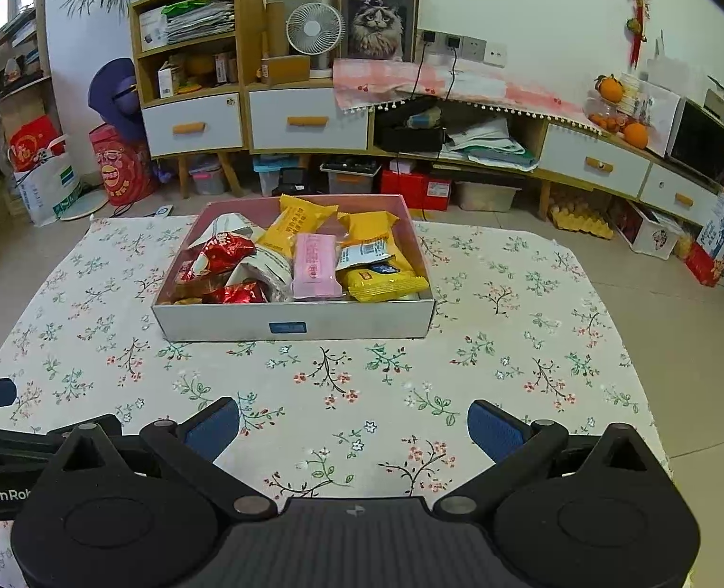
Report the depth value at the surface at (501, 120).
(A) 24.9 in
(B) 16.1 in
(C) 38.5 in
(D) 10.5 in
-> (C)
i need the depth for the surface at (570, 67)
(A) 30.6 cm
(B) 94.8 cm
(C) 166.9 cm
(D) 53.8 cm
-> (B)
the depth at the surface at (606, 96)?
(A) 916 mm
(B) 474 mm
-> (A)
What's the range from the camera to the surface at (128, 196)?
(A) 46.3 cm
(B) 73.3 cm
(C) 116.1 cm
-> (C)
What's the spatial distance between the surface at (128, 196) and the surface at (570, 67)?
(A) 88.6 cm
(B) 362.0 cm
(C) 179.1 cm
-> (C)
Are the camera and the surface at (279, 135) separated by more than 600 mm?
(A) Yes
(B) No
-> (A)
